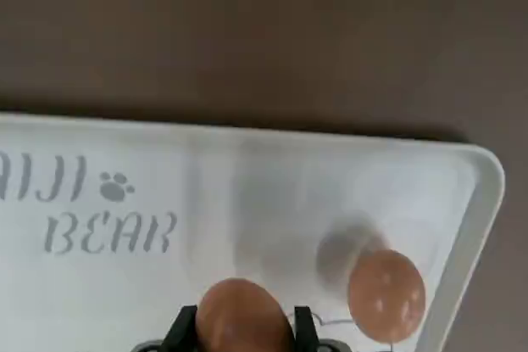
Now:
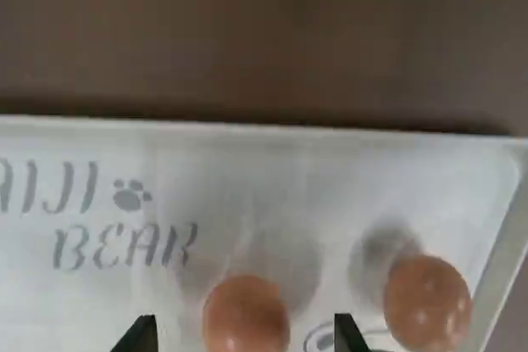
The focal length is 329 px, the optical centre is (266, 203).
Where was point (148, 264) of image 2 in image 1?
[132, 249]
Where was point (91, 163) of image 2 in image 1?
[79, 157]
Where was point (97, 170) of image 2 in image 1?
[86, 164]
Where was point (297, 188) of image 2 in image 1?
[269, 186]
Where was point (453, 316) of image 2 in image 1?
[408, 305]
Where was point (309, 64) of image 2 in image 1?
[280, 74]
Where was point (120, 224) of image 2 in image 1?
[106, 213]
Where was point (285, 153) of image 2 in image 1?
[257, 154]
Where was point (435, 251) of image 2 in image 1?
[397, 247]
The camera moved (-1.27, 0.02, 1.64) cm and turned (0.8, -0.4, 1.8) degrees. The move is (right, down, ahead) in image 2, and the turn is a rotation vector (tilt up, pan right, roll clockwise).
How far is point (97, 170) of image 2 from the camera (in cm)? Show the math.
In image 1: (86, 164)
Lens distortion: small
With the camera's turn undone = (86, 164) rotated by (-0.8, 0.4, -1.8) degrees = (88, 174)
Parallax in x = 88 - 97 = -9 px, too small to triangulate
Estimated depth ~ 13.9 cm
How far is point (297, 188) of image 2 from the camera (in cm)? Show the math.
In image 1: (269, 186)
Lens distortion: small
With the camera's turn undone = (269, 186) rotated by (-0.8, 0.4, -1.8) degrees = (271, 190)
Parallax in x = 271 - 297 = -26 px
Pixels from centre = 271 - 266 = 5 px
Depth = (focal length * move right - pixels from centre * move ahead) / parallax = (329 * (-1.27) - 5 * 1.64) / (-26) = (-417.83 - 8.2) / (-26) = -426.03 / (-26) = 16.4 cm
